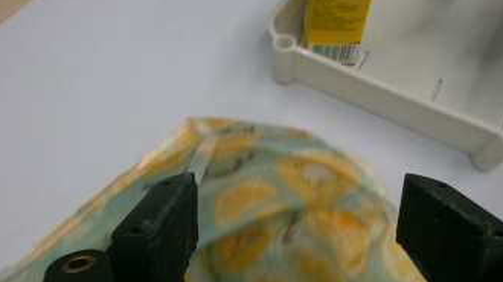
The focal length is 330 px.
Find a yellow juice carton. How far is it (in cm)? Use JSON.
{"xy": [336, 9], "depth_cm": 22.7}
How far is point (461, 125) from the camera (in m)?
0.214
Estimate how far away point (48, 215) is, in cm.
22.2
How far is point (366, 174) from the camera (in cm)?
17.9
